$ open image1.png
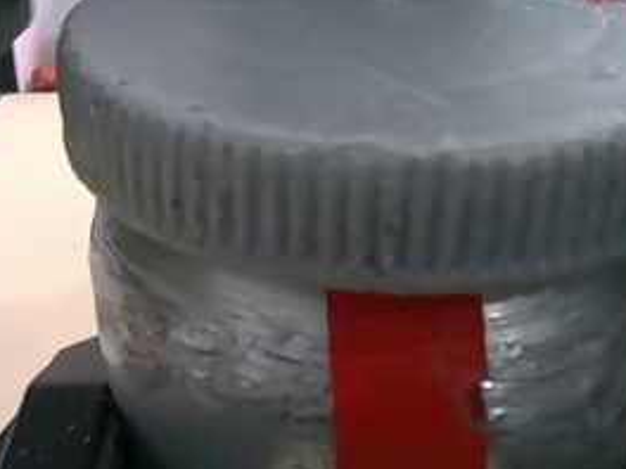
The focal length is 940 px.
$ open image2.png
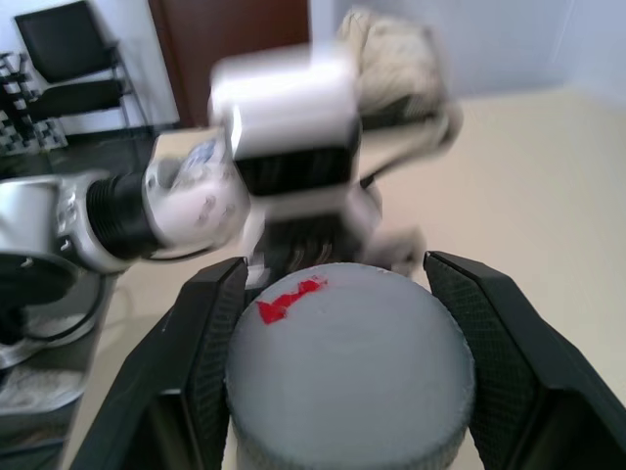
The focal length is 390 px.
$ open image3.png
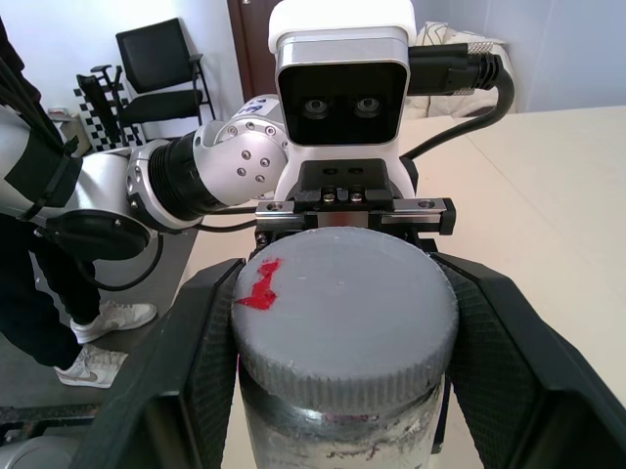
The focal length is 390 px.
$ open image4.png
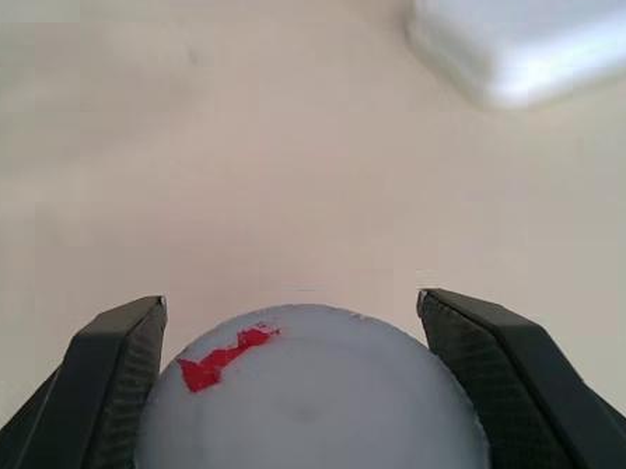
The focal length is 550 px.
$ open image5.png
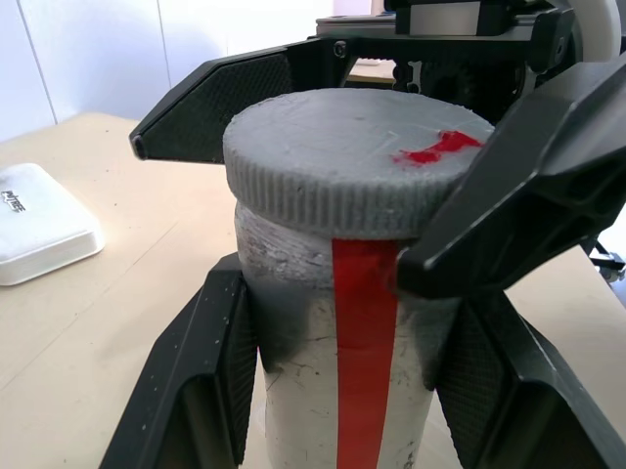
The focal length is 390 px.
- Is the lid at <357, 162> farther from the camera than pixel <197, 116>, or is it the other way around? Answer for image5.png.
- Pixel <197, 116> lies farther out.
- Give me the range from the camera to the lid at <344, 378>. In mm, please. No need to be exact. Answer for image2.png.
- It's about 71 mm away.
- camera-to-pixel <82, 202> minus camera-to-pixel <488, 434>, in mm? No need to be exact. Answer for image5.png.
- Estimated 321 mm.
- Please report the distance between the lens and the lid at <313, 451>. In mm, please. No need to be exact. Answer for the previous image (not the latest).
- Roughly 67 mm from the viewpoint.
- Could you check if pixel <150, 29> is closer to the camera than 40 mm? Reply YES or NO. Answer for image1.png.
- NO
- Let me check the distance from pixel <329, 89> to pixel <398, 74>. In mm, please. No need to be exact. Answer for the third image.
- They're about 21 mm apart.
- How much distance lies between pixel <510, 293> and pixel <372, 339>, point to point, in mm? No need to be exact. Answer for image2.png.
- Best guess: 28 mm.
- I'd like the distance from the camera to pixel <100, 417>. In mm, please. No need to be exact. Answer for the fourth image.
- I'd say 60 mm.
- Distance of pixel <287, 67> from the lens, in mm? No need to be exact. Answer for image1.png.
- 62 mm from the camera.
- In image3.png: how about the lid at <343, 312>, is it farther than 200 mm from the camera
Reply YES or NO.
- NO
